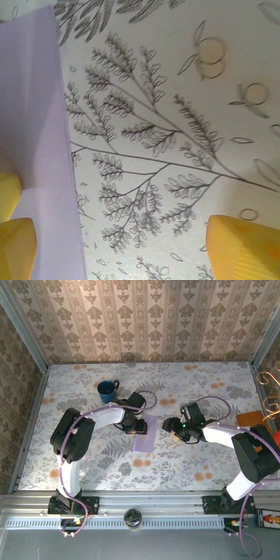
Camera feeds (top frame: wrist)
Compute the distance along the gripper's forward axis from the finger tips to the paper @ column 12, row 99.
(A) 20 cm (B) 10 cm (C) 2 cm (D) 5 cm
B

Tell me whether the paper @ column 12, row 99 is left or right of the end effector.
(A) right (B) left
B

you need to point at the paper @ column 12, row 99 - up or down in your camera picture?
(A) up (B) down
A

